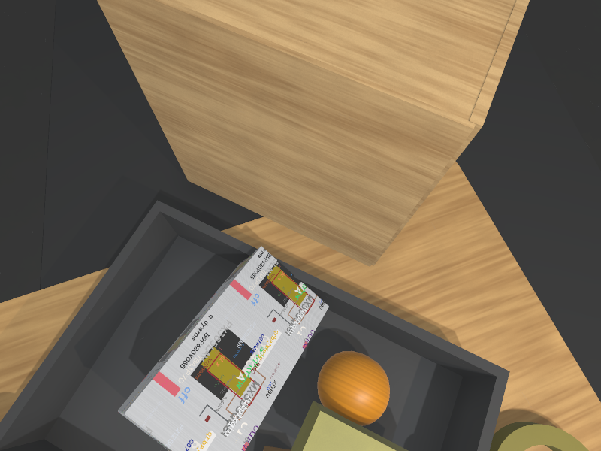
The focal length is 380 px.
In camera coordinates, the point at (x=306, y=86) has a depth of 23.4 cm.
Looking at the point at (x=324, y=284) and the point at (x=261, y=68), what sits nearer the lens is the point at (x=261, y=68).
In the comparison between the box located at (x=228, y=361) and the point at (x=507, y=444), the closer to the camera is the box located at (x=228, y=361).
